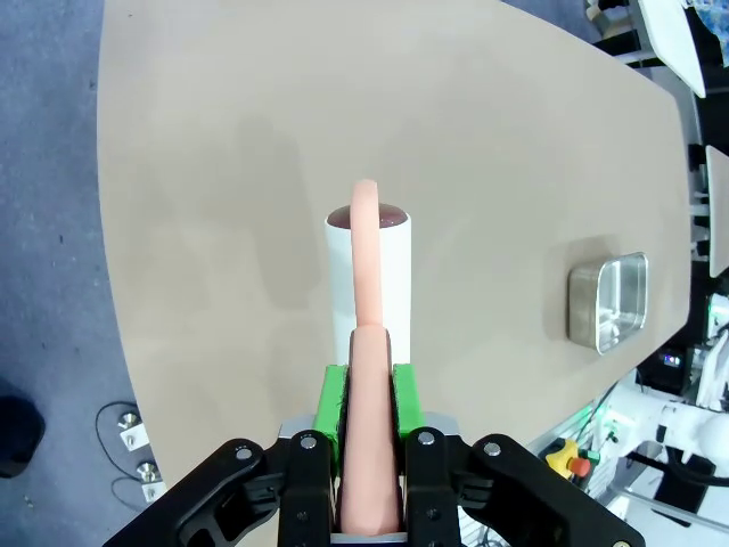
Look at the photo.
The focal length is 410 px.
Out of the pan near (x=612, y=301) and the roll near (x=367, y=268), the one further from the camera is the pan.
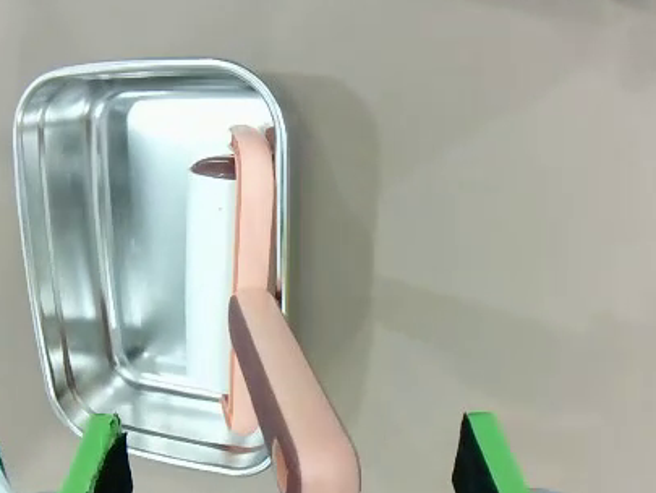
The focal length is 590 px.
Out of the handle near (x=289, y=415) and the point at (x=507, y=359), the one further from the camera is the point at (x=507, y=359).
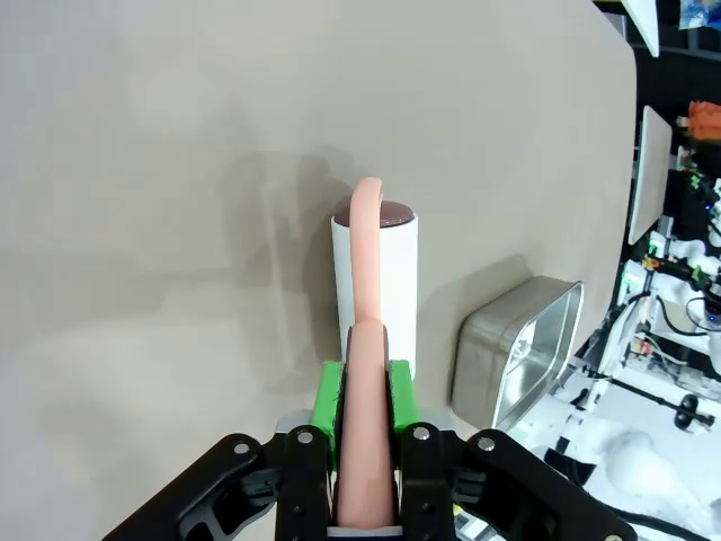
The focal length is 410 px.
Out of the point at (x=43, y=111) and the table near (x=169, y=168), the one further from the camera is the table near (x=169, y=168).
